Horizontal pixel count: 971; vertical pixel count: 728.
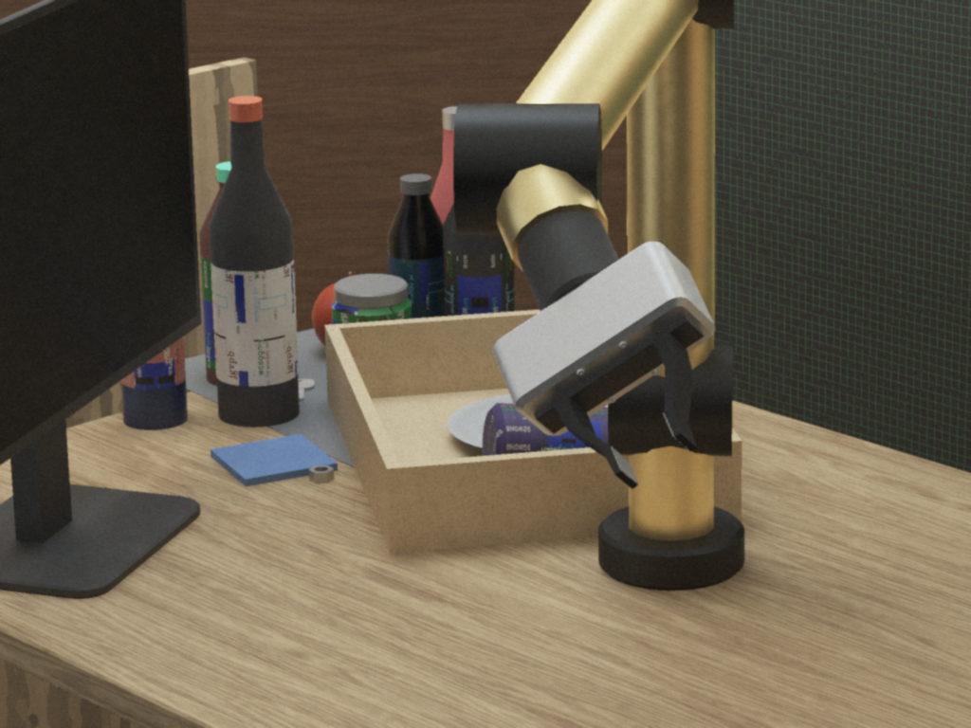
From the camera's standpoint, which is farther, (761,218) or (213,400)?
(761,218)

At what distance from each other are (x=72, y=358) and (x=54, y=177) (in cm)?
15.9

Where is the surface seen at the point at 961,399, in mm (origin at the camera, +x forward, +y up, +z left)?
(3227, -35, -473)

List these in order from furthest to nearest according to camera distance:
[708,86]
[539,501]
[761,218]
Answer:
[761,218]
[539,501]
[708,86]

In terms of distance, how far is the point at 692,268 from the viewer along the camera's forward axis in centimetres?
254.5

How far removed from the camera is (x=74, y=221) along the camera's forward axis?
8.792ft

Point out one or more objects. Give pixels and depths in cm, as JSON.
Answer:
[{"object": "tile", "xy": [271, 460], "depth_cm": 288.7}]

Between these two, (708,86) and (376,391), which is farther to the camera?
(376,391)

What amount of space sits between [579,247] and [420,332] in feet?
2.913

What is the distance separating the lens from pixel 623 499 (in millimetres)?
2708

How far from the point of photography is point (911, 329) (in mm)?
3253

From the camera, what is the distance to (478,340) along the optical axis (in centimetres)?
305.6

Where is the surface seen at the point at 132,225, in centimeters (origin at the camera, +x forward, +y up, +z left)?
(278.5, 11.9, 30.4)

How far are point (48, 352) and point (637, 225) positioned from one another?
500 millimetres

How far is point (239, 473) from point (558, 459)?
0.326 m

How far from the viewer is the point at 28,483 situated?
105.75 inches

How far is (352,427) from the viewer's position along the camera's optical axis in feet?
9.456

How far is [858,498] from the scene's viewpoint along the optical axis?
2790 mm
